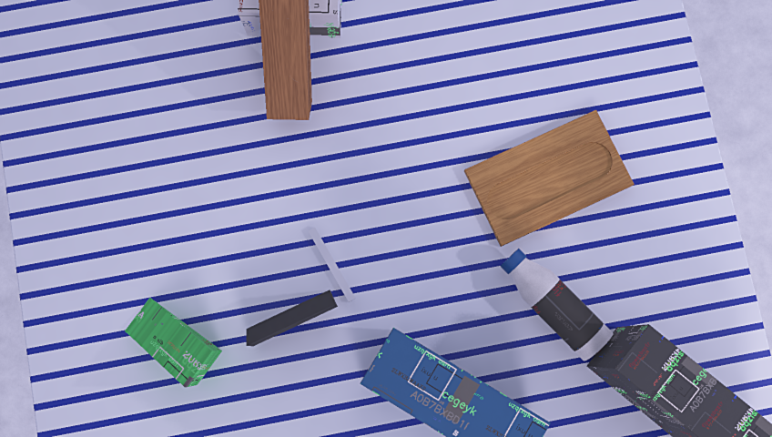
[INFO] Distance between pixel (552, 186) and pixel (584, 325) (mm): 172
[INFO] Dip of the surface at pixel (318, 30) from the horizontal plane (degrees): 90
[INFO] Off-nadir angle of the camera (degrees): 8
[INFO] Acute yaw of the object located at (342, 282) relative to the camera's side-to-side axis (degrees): 60
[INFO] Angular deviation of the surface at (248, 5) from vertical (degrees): 90
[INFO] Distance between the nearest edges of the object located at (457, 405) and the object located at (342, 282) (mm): 56
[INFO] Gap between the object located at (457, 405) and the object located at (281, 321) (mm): 68
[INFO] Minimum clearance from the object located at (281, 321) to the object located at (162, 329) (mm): 35
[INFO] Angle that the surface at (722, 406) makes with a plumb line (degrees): 90
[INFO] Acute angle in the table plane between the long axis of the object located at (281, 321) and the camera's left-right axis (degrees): 25
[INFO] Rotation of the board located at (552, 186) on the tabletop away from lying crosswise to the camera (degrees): 25
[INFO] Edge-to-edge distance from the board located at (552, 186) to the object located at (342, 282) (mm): 181
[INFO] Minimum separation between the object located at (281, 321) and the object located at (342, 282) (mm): 12
